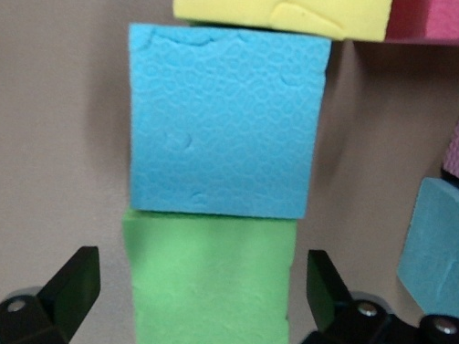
The distance from the gripper fingertips to the green block located at (205, 286) is what?
[a] 38 mm
[b] 56 mm
[a] 38 mm
